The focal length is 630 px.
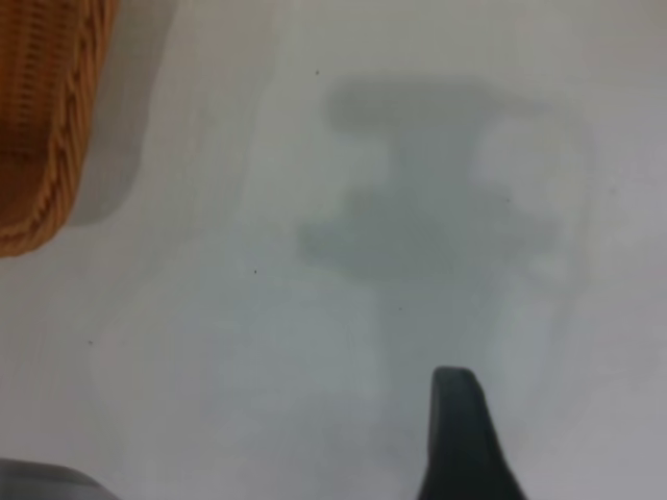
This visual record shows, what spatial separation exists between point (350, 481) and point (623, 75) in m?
0.30

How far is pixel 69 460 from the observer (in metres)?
0.41

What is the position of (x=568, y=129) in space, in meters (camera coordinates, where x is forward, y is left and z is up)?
(0.381, -0.144, 0.075)

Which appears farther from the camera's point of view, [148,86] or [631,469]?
[631,469]

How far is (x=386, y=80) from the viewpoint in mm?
372

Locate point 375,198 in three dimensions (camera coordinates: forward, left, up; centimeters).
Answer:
(38.4, -2.9, 3.5)

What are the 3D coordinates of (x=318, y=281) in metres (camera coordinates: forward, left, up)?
(0.392, 0.006, -0.016)

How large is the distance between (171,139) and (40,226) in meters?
0.11

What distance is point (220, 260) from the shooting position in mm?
387

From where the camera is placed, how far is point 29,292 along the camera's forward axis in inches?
15.16

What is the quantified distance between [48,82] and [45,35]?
0.03 metres

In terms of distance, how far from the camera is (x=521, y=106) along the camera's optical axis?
378 mm

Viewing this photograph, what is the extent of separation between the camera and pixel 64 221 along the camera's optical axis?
11.25 inches

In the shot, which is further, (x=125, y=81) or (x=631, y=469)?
(x=631, y=469)

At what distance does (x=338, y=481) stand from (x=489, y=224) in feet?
0.63

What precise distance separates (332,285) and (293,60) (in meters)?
0.14

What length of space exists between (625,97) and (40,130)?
0.34 metres

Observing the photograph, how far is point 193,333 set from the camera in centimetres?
39.4

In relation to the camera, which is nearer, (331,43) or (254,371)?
(331,43)

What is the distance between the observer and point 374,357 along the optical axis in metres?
0.40

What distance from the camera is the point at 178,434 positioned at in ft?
1.33
